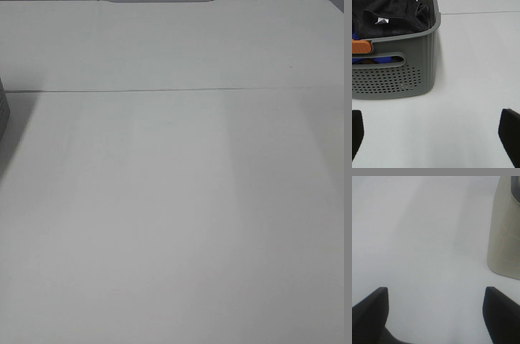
### Quick check: fingertips to the grey perforated basket at pixel column 383, row 78, along the approach axis, how far?
Options: 23.7 cm | 12.6 cm
23.7 cm

### What direction, left or right, puts the gripper in line with the grey perforated basket at pixel column 383, row 78?
Options: left | right
left

### In this image, how far are the gripper's fingertips from the dark charcoal towel at pixel column 388, row 17?
Options: 37.8 cm | 18.0 cm
37.8 cm

